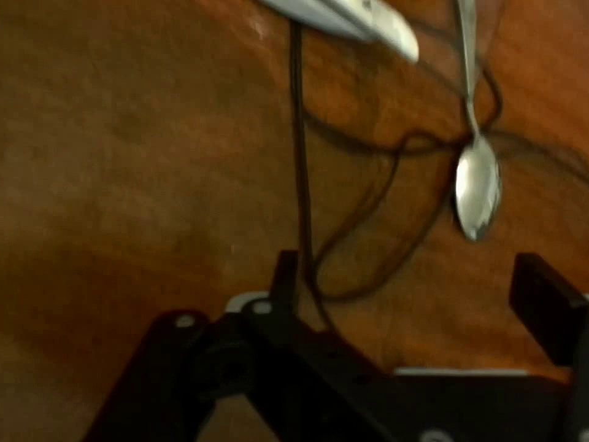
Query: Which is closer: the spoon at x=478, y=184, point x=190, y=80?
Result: Point x=190, y=80
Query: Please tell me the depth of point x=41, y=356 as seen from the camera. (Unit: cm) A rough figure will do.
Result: Approx. 21 cm
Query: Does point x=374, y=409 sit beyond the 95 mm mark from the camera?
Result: No
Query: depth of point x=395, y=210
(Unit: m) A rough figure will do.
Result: Approx. 0.28 m
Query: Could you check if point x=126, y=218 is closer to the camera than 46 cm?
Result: Yes
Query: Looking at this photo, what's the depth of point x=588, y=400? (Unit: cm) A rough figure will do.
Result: Approx. 7 cm
